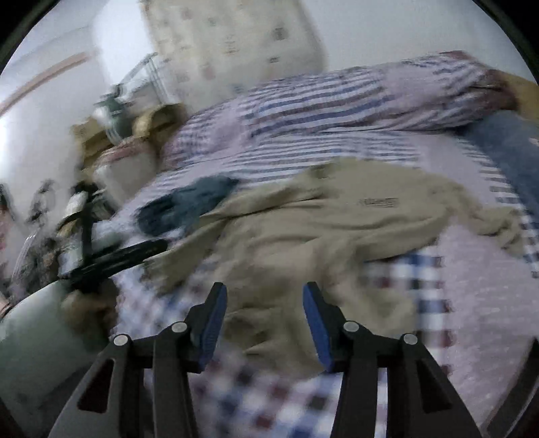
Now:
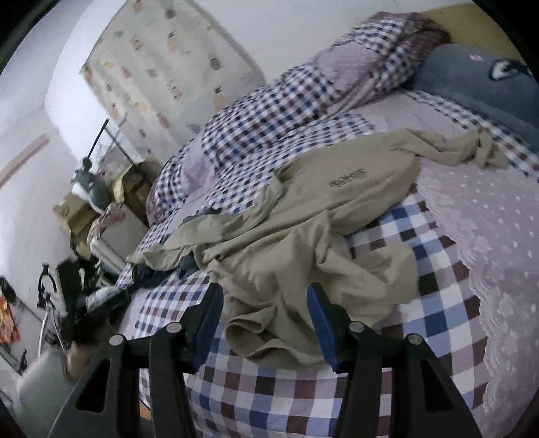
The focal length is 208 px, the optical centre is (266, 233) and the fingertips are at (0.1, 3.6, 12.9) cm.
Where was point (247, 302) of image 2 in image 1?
[250, 297]
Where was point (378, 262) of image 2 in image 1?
[385, 301]
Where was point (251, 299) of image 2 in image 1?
[255, 294]
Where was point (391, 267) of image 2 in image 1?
[394, 313]
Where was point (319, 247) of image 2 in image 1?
[334, 265]
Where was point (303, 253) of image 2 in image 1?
[319, 267]
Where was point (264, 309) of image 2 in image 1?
[268, 310]
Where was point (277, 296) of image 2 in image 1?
[282, 299]
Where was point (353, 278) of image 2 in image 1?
[360, 311]
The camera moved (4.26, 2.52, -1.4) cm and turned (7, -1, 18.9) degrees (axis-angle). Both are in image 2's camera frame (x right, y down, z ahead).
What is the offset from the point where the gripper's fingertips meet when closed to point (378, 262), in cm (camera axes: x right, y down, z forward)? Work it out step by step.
In image 1: (385, 301)
Lens distortion: too large to triangulate
Estimated depth ≈ 23.2 cm
Right of the camera ≈ 14.1 cm
Down from the camera ≈ 3.6 cm
From the fingertips = (right, down, depth) - fingertips = (14.1, 3.6, 23.2) - (0.1, 3.6, 12.9) = (14.0, 0.0, 10.3) cm
Between the fingers? no
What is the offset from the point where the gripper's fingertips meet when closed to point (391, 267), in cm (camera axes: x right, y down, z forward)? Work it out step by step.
In image 1: (394, 313)
Lens distortion: too large to triangulate
Estimated depth ≈ 19.0 cm
Right of the camera ≈ 13.3 cm
Down from the camera ≈ 3.6 cm
From the fingertips = (right, down, depth) - fingertips = (13.3, 3.6, 19.0) - (0.1, 3.6, 12.9) = (13.2, 0.0, 6.1) cm
Between the fingers? no
